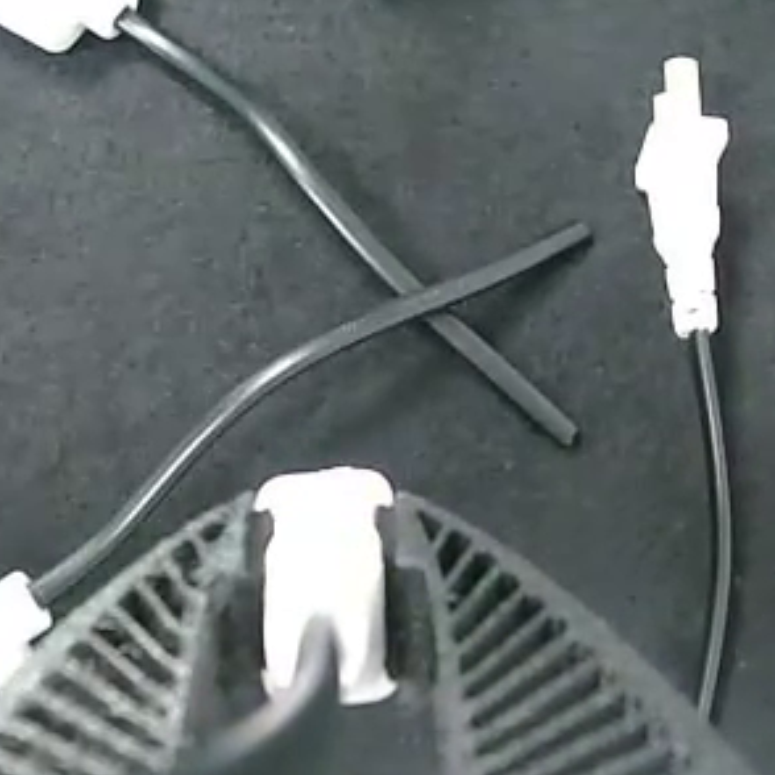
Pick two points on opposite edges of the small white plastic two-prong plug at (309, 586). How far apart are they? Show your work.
Real size: about 1.2 cm
Edges: (266, 587), (384, 586)
Size in the image = sqrt((384 - 266)^2 + (587 - 586)^2) = 118 px
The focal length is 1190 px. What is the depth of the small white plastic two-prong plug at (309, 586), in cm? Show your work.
Depth = focal length * real size / size in the image = 1190 * 1.2 / 118 = 12.1 cm
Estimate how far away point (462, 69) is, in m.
0.250
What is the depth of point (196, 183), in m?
0.248
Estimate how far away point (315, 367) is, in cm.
23.6
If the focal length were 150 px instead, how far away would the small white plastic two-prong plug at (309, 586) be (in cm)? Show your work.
Depth = focal length * real size / size in the image = 150 * 1.2 / 118 = 1.5 cm
